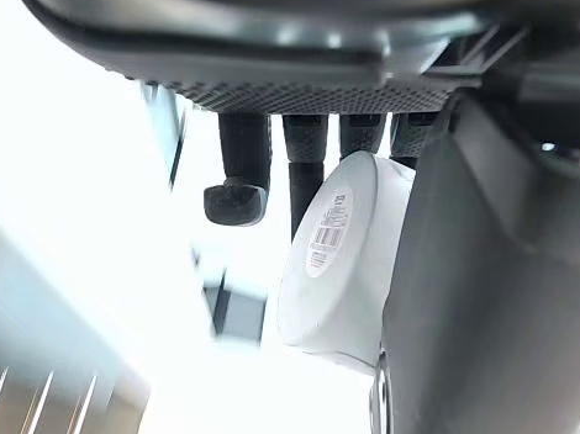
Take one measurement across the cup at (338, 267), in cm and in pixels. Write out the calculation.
Real size ≈ 5.6 cm
Edge pixels: (321, 354), (362, 151)
Size in pixels = √((362 - 321)² + (354 - 151)²) = 207 px
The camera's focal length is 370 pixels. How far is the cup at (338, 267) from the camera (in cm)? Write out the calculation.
Distance from the camera = focal length · real size / size in pixels = 370 · 5.6 / 207 = 10.0 cm
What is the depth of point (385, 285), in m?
0.087
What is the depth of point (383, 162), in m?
0.100
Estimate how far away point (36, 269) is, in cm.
18.6
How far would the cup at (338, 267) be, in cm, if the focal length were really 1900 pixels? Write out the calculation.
Distance from the camera = focal length · real size / size in pixels = 1900 · 5.6 / 207 = 51.4 cm
